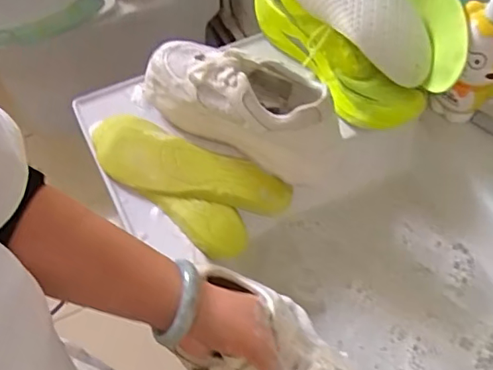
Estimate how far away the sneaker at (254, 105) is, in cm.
59.8
